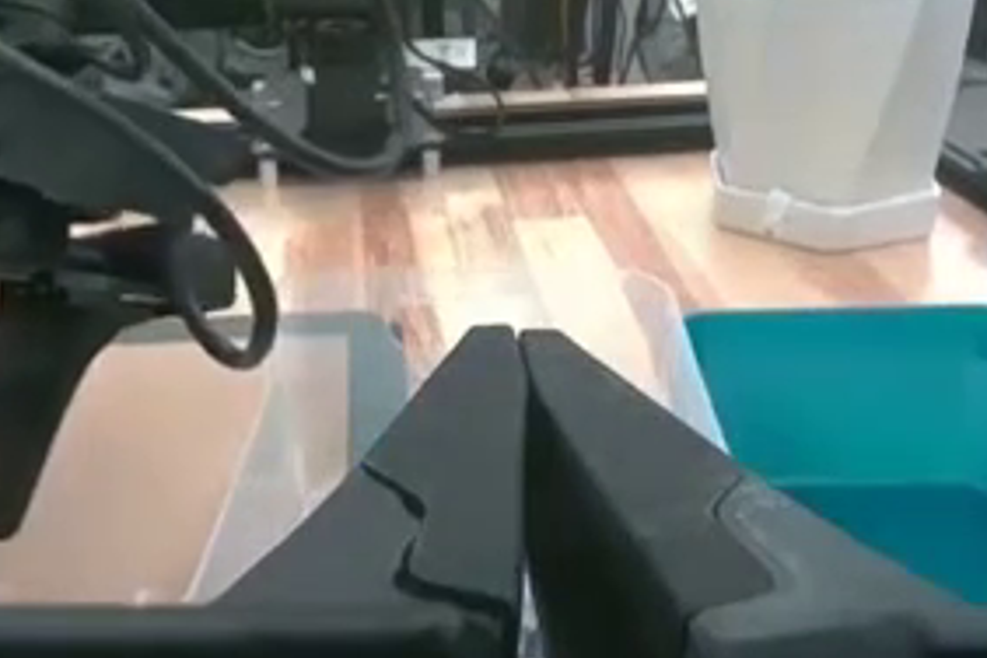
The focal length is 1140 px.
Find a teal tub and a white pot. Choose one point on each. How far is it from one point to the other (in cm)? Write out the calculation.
Teal tub: pixel (929, 418), depth: about 40.4 cm
White pot: pixel (834, 57), depth: about 58.7 cm
Gap in the image plane: about 15.1 cm
Depth gap = 58.7 - 40.4 = 18.3 cm
Straight-line distance = sqrt(gap in the image plane^2 + depth gap^2) = sqrt(15.1^2 + 18.3^2) = 23.7 cm
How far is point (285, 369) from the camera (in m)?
0.503
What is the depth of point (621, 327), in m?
0.523
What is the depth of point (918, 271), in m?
0.587
